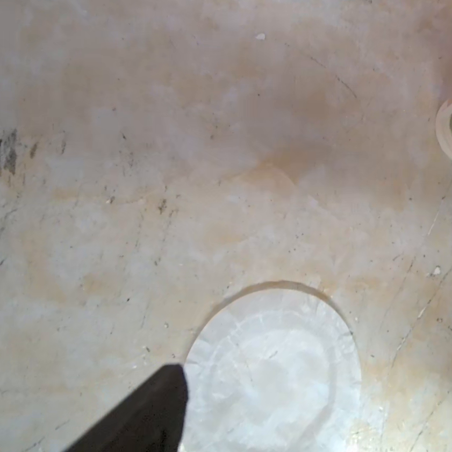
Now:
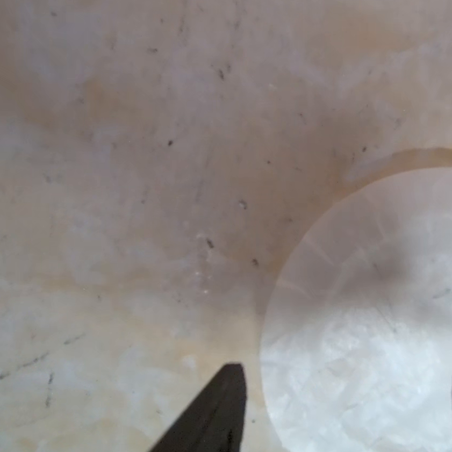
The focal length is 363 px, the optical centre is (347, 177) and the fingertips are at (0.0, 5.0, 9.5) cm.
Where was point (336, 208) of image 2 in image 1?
[214, 318]
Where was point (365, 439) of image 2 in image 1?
[239, 451]
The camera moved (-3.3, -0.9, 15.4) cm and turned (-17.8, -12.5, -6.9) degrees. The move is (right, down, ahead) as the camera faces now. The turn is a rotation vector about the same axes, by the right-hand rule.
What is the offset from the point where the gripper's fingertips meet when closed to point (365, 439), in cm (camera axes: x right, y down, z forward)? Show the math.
In image 1: (239, 451)
Lens distortion: small
Corrected for the turn = (239, 451) rotated by (17.8, 12.5, 6.9) degrees = (311, 289)
Parallax in y = 289 - 439 = -150 px
Pixels from centre = 289 - 177 = 112 px
Depth = (focal length · move down - pixels from centre · move ahead) / parallax = (363 · (-0.9) - 112 · 15.4) / (-150) = (-326.7 - 1724.8) / (-150) = -2051.5 / (-150) = 13.7 cm
Right of the camera ≈ 0.7 cm
Down from the camera ≈ 9.3 cm
From the fingertips = (right, down, depth) - fingertips = (0.7, 9.3, 13.7) - (0.0, 5.0, 9.5) = (0.7, 4.3, 4.2) cm
Between the fingers? no
